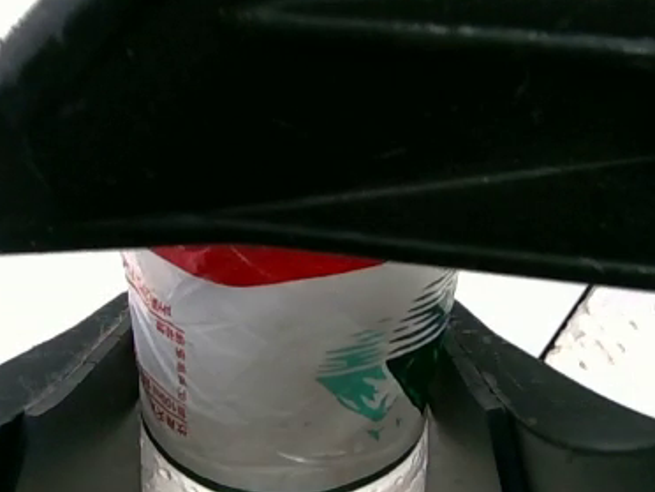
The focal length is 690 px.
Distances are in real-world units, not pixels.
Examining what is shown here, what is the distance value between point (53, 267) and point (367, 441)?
0.27 metres

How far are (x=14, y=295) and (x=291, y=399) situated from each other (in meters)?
0.27

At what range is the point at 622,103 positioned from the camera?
0.06 meters

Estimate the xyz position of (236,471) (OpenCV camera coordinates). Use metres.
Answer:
(-0.013, 0.032, 0.100)

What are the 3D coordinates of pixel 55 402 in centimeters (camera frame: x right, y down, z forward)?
(-3.2, 1.8, 8.0)

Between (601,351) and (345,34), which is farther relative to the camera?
(601,351)

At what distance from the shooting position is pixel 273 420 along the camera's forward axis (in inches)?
3.75

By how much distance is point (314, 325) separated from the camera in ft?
0.28

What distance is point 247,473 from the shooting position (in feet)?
0.33

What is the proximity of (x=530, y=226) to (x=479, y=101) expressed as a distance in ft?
0.04

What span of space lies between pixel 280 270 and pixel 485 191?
27 mm

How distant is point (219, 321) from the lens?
8.7 centimetres

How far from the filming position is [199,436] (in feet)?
0.32

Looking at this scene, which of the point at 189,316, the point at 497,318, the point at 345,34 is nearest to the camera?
the point at 345,34

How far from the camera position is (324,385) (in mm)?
92

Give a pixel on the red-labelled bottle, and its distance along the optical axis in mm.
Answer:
(275, 364), 90 mm

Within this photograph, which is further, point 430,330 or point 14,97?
point 430,330

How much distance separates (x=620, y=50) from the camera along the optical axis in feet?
0.17
